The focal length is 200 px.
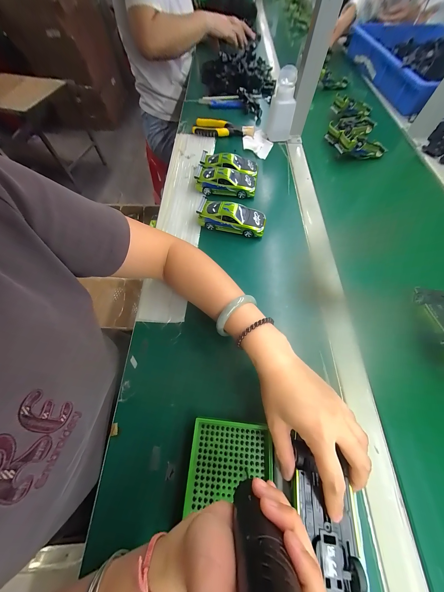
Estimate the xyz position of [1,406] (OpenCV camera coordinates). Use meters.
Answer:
(-0.162, 0.081, 0.148)

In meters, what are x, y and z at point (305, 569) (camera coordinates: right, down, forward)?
(0.048, 0.156, 0.115)

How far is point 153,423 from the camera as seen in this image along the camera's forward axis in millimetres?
260

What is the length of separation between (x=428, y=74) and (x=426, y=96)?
15.0 cm

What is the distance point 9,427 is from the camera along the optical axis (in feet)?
0.491

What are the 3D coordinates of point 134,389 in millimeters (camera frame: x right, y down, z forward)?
(-119, 129, 277)

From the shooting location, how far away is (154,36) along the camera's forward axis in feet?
1.953

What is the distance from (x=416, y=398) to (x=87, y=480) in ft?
2.182

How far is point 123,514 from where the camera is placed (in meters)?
0.211

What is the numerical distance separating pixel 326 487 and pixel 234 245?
21.95 inches

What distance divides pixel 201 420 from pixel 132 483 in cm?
9.9

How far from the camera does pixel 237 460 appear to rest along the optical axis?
0.232 meters

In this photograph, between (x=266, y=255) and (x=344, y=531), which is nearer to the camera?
(x=344, y=531)

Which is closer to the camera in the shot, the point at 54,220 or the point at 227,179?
the point at 54,220

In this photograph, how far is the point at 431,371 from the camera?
479mm

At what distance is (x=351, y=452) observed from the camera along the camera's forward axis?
181 mm

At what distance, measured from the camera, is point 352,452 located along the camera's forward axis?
181 mm

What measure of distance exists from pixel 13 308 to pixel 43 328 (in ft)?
0.083

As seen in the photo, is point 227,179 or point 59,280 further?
point 227,179

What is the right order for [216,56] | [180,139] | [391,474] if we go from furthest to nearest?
[216,56], [180,139], [391,474]

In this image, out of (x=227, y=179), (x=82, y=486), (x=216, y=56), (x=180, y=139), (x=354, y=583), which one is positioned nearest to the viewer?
(x=354, y=583)

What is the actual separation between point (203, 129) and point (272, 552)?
30.56 inches

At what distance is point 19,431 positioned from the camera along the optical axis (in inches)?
5.99
